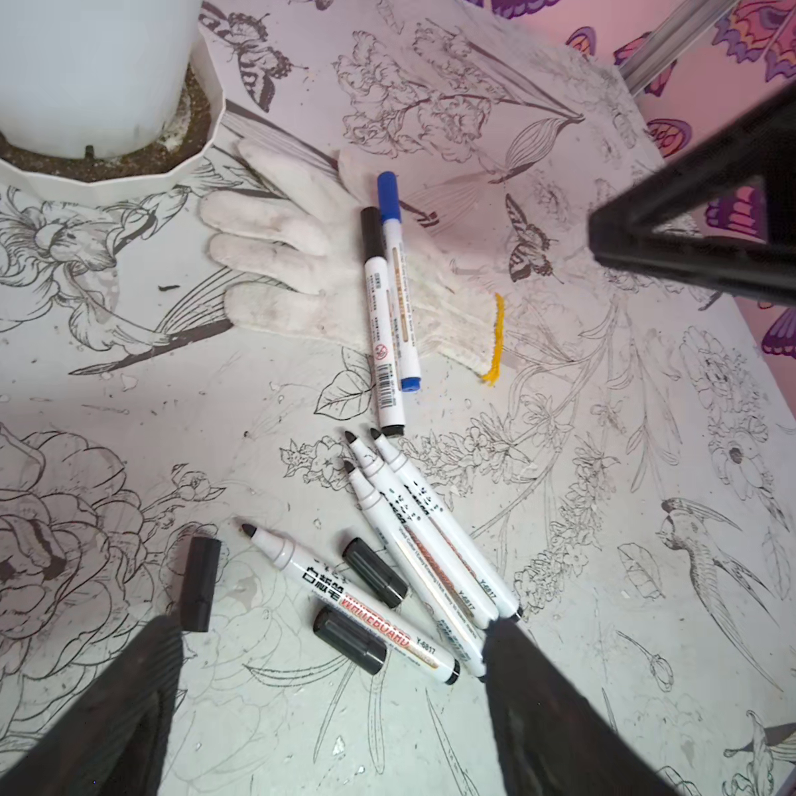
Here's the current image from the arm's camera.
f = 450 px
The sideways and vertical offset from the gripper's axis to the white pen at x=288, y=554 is 22 mm left and 66 mm down.
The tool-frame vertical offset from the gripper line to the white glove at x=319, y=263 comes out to 30 mm up.
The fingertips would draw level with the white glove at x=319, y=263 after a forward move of 211 mm.
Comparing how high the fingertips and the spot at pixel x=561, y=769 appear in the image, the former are higher.
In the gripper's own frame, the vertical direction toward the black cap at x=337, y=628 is down.
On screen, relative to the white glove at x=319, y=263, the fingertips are lower.
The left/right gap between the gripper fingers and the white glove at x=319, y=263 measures 10 mm left.
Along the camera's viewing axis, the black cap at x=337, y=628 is 202 mm out.
